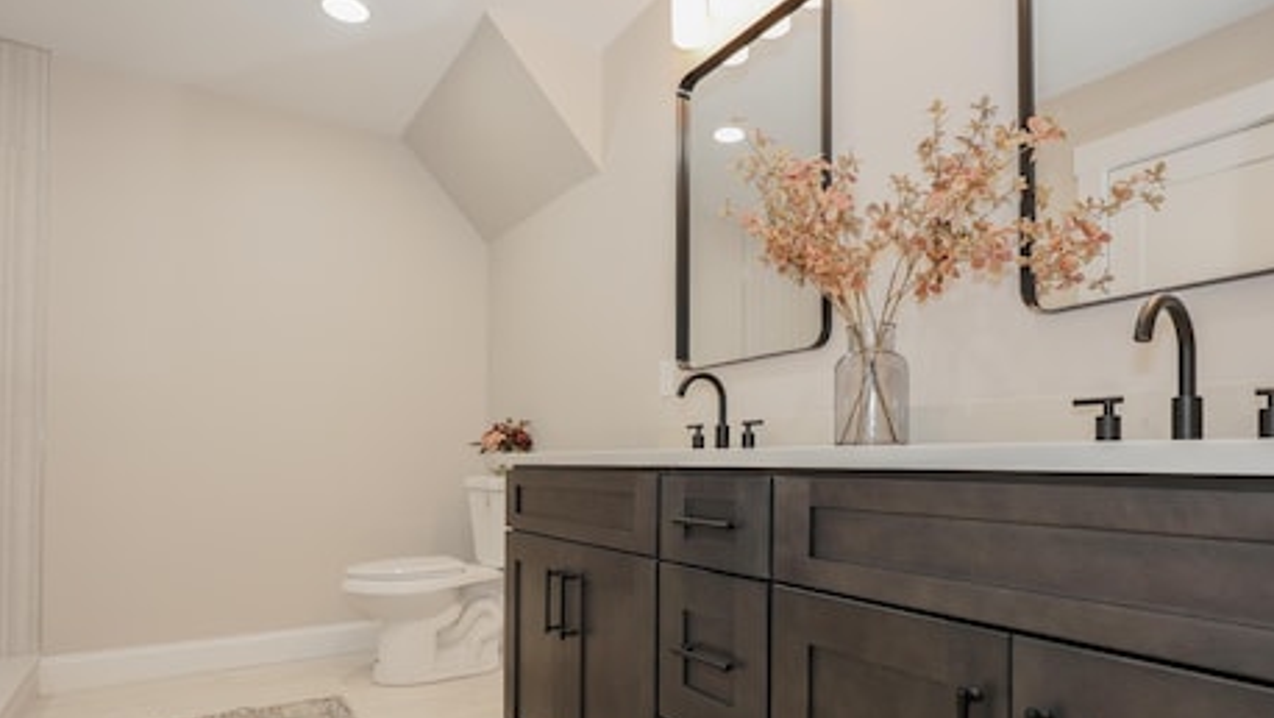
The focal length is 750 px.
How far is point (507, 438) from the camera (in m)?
3.248
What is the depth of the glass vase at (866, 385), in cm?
140.3
